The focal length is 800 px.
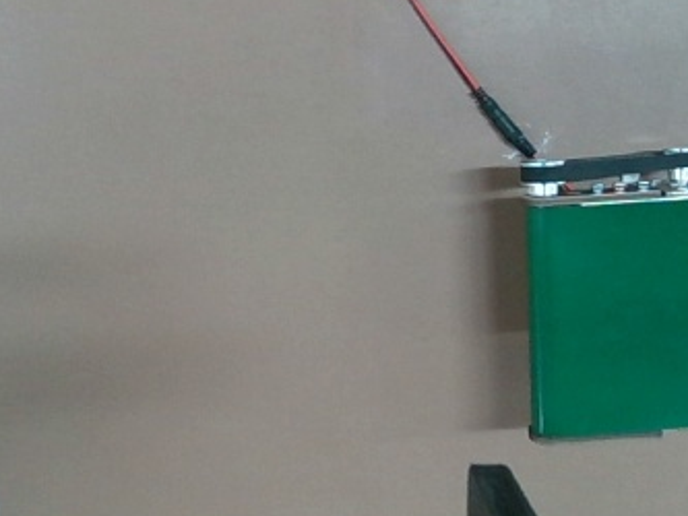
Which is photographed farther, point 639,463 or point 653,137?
point 639,463

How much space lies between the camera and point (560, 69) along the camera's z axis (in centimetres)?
55.0

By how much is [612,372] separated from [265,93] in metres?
0.287

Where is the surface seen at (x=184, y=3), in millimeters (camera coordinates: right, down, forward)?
(-107, -172, 521)

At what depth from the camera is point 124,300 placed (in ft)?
1.833

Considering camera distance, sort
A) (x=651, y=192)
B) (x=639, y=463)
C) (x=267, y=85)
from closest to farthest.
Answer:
(x=651, y=192) → (x=267, y=85) → (x=639, y=463)

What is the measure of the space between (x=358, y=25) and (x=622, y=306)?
248 mm

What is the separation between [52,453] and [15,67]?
0.906 feet

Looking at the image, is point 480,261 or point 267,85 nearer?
point 267,85

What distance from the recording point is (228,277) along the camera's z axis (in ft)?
1.841

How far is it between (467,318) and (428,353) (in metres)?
0.037

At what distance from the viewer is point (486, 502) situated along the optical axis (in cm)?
14.1

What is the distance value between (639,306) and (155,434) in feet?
1.113

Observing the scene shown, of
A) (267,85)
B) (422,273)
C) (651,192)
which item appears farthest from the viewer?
(422,273)

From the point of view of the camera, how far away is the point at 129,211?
21.51 inches

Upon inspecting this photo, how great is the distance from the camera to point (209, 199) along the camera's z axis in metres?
0.549

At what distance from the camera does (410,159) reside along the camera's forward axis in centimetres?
55.4

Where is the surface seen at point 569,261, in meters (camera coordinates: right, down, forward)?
(0.138, 0.001, 0.506)

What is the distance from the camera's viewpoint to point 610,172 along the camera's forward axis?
0.506 metres

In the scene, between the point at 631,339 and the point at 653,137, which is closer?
the point at 631,339

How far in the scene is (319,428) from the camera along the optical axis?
23.18 inches

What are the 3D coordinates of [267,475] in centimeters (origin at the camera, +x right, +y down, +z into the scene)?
(-5.6, 15.7, 59.3)

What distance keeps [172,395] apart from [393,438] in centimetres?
16.2
